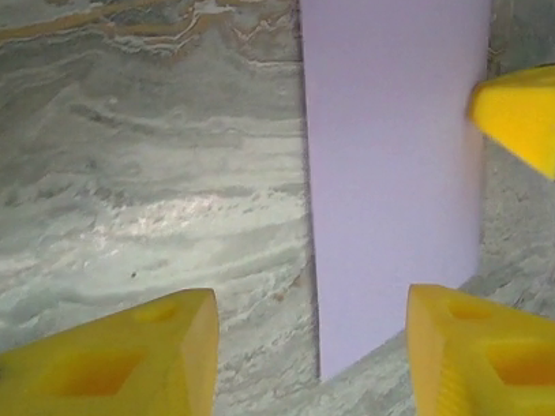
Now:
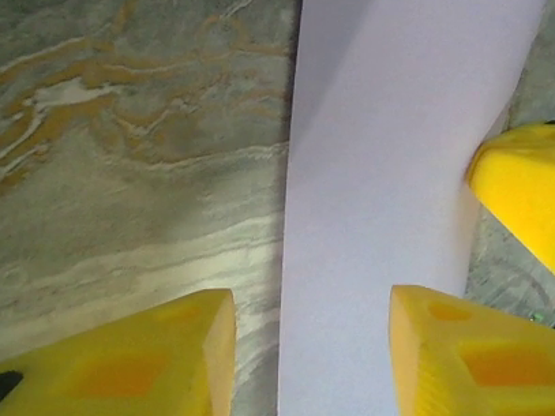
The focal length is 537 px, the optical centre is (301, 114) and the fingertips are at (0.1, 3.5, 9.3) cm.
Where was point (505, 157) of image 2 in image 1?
[495, 90]
